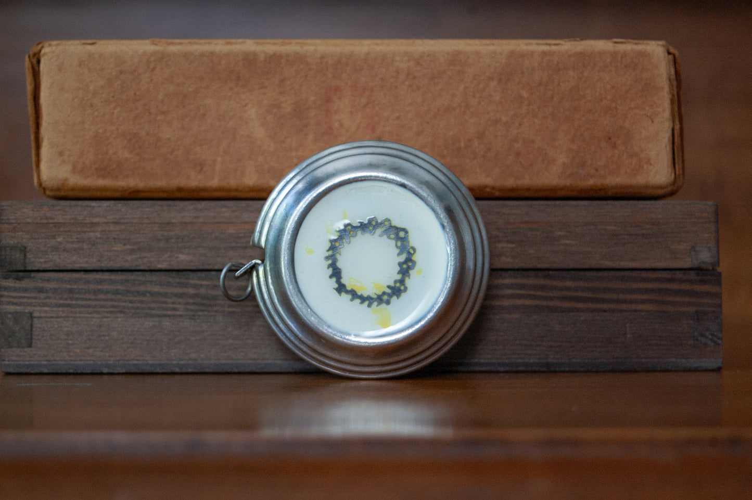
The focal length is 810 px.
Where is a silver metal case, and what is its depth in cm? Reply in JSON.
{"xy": [393, 339], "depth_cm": 17.2}
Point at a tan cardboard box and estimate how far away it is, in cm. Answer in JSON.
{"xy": [356, 99], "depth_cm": 19.4}
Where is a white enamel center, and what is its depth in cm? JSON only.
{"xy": [371, 258], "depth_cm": 17.6}
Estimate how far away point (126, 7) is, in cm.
23.3
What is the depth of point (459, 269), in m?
0.174
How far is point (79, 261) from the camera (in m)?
0.188
